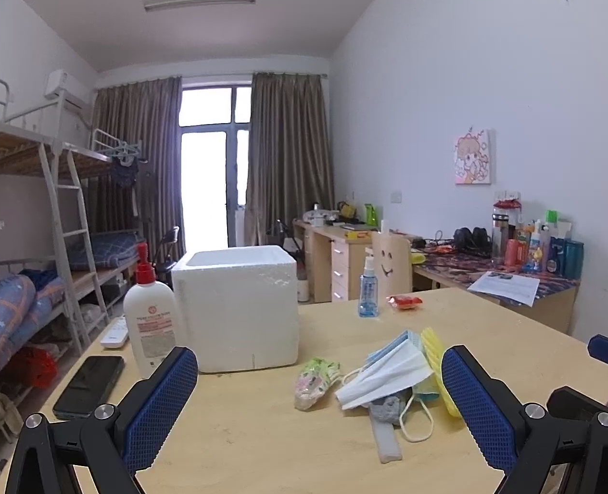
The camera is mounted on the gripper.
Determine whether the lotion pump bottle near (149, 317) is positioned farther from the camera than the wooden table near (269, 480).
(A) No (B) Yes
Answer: (B)
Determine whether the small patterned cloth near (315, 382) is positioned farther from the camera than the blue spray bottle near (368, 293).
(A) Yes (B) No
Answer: (B)
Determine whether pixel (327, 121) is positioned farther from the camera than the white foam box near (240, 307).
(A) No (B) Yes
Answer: (B)
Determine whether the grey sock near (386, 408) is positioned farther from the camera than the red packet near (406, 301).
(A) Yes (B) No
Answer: (B)
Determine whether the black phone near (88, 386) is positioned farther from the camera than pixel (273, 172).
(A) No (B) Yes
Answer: (A)
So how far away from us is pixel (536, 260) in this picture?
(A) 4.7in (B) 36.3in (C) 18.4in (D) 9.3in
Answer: (B)
